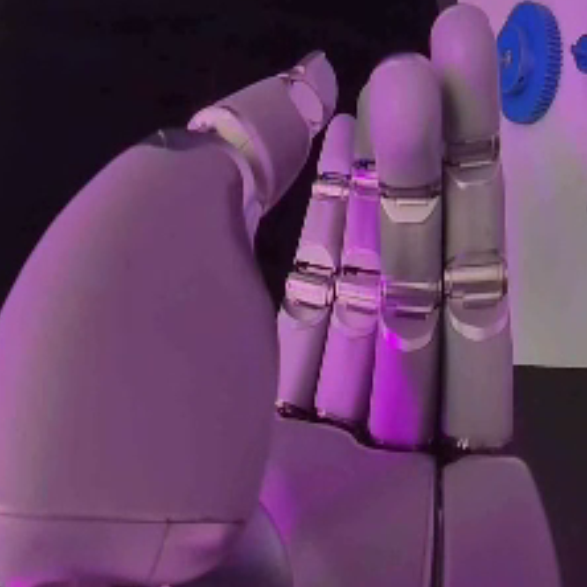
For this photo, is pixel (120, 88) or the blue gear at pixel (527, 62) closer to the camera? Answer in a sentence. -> The nearer to the camera, of pixel (120, 88) and the blue gear at pixel (527, 62), is the blue gear at pixel (527, 62).
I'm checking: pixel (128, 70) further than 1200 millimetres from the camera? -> No.
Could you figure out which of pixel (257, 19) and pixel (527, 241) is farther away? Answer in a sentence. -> Comparing how far pixel (257, 19) and pixel (527, 241) are from the camera, the farther is pixel (257, 19).
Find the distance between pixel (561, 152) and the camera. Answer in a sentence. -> In this image, the depth of pixel (561, 152) is roughly 161 millimetres.
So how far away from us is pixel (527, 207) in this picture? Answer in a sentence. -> The estimated depth of pixel (527, 207) from the camera is 199 millimetres.
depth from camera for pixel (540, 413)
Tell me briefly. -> The camera is separated from pixel (540, 413) by 183 millimetres.
